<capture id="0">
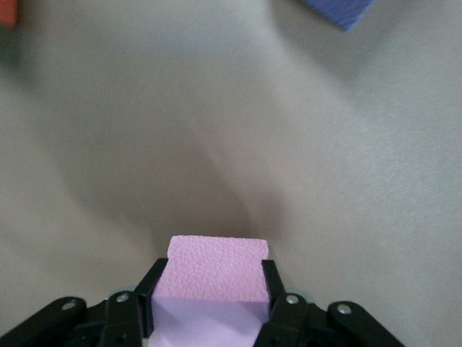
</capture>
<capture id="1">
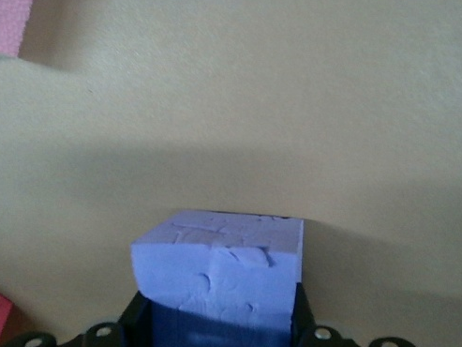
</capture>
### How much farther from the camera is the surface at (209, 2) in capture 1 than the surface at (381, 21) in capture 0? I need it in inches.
1.4 inches

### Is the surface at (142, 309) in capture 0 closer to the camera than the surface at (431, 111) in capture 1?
Yes

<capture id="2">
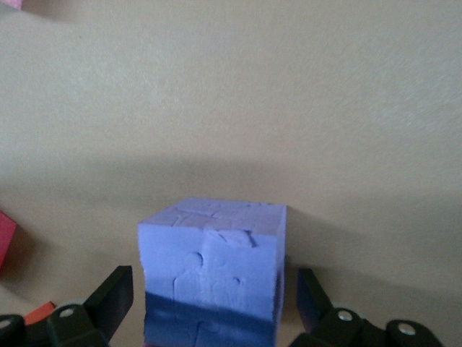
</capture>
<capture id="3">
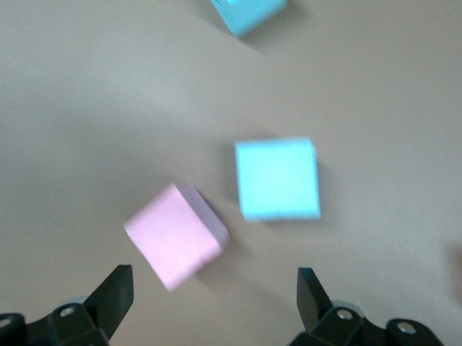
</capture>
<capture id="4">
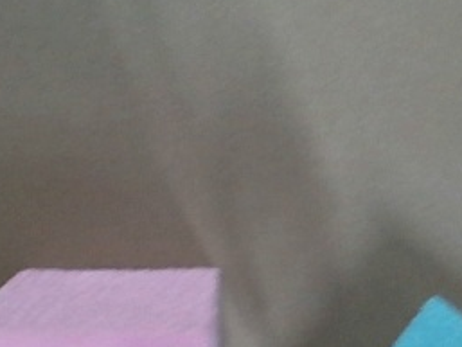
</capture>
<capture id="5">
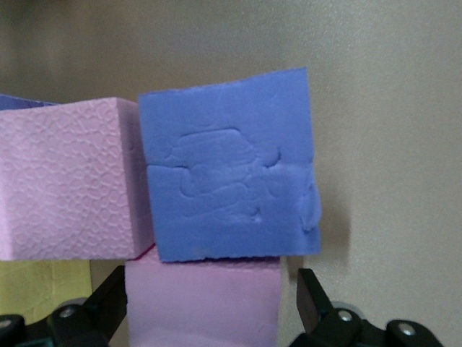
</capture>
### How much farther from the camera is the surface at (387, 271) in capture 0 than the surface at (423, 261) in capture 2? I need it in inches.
1.0 inches

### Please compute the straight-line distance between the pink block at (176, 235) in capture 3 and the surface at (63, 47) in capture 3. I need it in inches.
10.0 inches

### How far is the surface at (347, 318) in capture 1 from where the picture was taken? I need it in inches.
7.3 inches

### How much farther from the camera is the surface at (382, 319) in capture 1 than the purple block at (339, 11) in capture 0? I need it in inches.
1.3 inches

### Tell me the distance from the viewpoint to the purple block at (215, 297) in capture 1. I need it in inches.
5.1 inches

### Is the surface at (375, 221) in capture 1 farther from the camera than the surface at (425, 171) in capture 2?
Yes

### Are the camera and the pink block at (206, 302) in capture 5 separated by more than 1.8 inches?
Yes

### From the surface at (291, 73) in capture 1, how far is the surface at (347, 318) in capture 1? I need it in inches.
5.0 inches

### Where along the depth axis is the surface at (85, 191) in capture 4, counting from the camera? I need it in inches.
8.1 inches

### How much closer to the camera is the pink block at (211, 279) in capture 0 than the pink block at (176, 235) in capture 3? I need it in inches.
4.0 inches

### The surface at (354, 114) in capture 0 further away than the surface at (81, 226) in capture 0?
No

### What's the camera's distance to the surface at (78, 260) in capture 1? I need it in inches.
8.8 inches

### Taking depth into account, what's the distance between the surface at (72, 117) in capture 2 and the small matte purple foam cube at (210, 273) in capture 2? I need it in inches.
5.9 inches

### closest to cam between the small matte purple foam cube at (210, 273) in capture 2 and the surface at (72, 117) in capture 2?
The small matte purple foam cube at (210, 273) in capture 2

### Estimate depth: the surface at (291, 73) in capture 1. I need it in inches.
7.0 inches

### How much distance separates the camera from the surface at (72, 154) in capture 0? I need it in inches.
7.8 inches

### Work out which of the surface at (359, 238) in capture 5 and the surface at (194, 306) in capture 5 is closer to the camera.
The surface at (194, 306) in capture 5

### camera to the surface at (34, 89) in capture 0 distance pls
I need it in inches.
7.6 inches

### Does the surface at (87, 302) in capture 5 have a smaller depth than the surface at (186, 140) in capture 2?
Yes

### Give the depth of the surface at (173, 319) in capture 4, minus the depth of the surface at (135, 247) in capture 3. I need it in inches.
-5.6 inches

